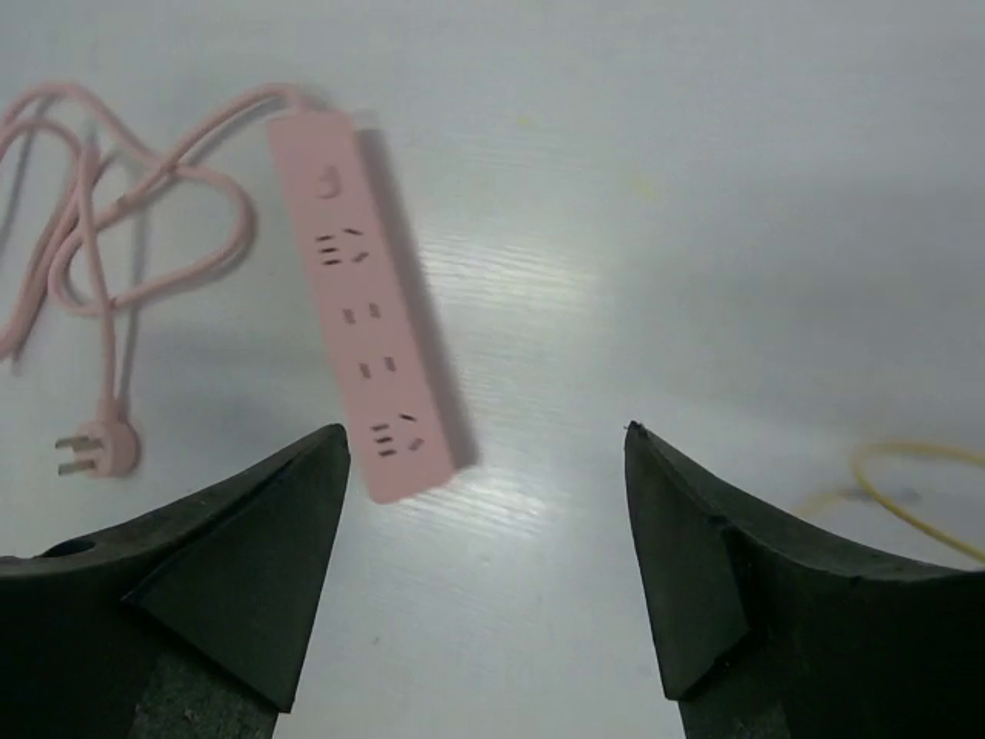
Could the gripper sweep through the whole right half of the photo and hit the plug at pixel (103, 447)?

no

If you're looking at the plug in the image and want to look at the pink power strip next, which way do you shift your gaze, left or right?

right

